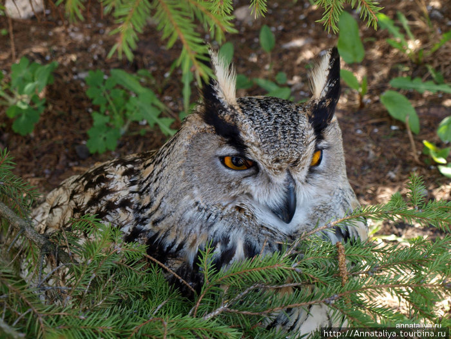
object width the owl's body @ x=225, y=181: 0.272 m
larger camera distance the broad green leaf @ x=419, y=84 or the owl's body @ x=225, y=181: the broad green leaf
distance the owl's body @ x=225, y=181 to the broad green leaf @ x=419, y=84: 0.489 m
